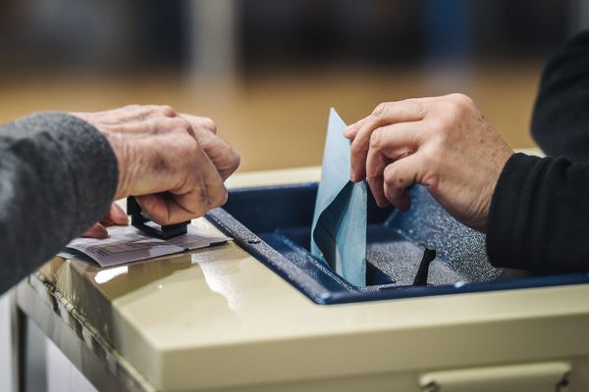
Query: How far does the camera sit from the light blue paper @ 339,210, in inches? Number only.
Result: 49.0
